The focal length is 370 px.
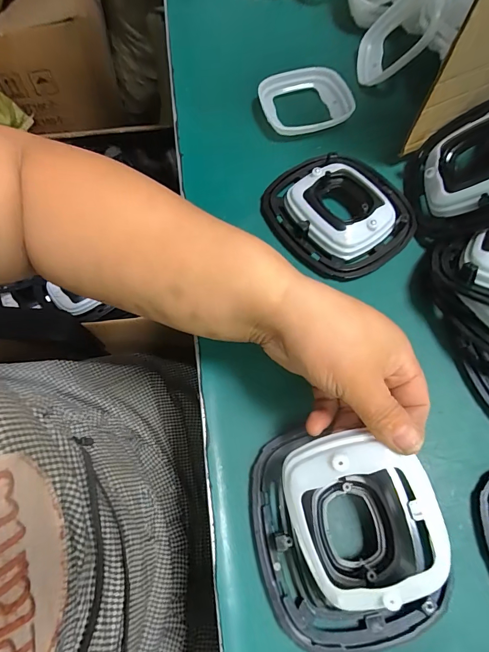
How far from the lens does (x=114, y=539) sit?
0.996ft

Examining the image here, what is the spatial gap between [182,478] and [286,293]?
0.334 metres

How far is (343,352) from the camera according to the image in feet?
0.693

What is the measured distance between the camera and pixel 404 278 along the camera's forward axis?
356mm

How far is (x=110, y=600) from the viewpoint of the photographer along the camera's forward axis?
0.284 metres

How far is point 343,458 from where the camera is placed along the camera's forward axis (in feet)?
0.729

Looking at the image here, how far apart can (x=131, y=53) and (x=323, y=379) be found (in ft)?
5.005

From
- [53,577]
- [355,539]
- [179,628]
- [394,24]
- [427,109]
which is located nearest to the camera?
[53,577]

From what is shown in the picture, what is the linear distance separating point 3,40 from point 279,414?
4.380 feet

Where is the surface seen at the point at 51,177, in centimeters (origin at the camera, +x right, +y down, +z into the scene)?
(-12.6, -9.6, 24.0)

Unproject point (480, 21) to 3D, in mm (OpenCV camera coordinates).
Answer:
(183, -237, 287)

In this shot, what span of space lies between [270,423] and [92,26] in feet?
4.295

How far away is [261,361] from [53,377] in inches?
10.65

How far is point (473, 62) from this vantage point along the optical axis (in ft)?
1.074

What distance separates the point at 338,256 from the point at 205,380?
0.569ft

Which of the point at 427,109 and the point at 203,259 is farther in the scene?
the point at 427,109

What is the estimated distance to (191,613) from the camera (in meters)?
0.404

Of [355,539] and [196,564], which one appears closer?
[355,539]

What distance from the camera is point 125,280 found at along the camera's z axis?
241 mm

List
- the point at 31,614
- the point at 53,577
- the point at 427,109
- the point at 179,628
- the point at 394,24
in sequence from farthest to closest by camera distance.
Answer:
the point at 394,24, the point at 179,628, the point at 427,109, the point at 53,577, the point at 31,614

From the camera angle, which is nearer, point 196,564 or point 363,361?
point 363,361

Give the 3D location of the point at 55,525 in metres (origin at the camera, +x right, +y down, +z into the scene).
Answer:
(-0.119, 0.126, 0.233)

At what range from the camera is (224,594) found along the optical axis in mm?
258
